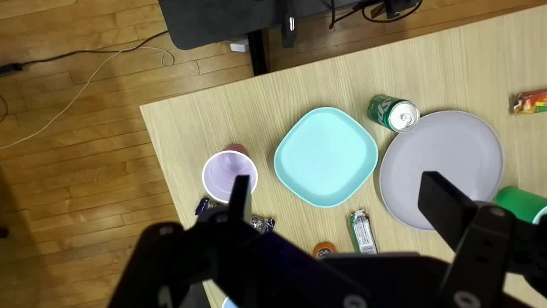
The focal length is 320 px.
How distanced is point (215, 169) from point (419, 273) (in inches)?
21.28

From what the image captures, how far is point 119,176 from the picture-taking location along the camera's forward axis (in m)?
1.390

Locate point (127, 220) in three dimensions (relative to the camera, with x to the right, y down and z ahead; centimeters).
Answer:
(-66.8, 30.5, 145.0)

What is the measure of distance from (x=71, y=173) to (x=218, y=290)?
1027 millimetres

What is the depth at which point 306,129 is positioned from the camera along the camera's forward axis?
63.5 centimetres

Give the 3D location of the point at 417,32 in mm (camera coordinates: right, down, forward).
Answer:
(588, -496, 1289)

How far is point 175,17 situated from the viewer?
78.1 cm

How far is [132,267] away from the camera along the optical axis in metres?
0.092

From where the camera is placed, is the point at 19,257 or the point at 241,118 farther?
the point at 19,257

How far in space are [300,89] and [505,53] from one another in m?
0.405

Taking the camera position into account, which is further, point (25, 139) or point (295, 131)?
point (25, 139)

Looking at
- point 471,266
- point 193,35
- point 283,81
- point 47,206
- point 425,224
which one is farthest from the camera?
point 47,206

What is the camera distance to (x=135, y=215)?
56.82 inches

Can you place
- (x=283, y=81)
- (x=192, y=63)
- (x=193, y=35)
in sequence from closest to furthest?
(x=283, y=81), (x=193, y=35), (x=192, y=63)

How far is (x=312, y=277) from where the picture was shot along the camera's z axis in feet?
0.263

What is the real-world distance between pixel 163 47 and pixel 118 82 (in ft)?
0.762

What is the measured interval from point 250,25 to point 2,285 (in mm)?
1734

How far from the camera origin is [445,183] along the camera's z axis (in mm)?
143

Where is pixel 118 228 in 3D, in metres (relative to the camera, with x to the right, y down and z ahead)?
(-0.716, 0.344, 1.460)

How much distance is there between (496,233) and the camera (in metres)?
0.101

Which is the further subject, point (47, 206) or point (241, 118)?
point (47, 206)

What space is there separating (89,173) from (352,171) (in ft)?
3.972

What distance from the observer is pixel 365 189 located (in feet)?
2.203
